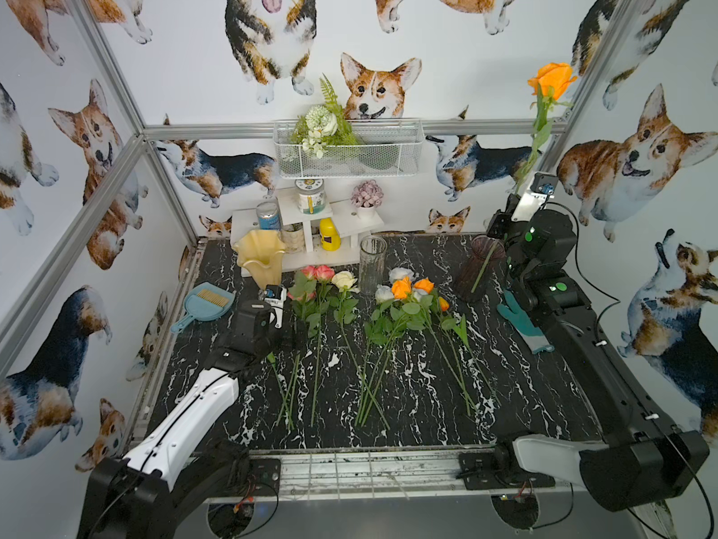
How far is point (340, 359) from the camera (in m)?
0.938
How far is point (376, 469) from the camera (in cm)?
76.6
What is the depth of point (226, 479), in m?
0.622
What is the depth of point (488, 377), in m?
0.904
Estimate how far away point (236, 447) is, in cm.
68.4
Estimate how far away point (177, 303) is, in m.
1.119
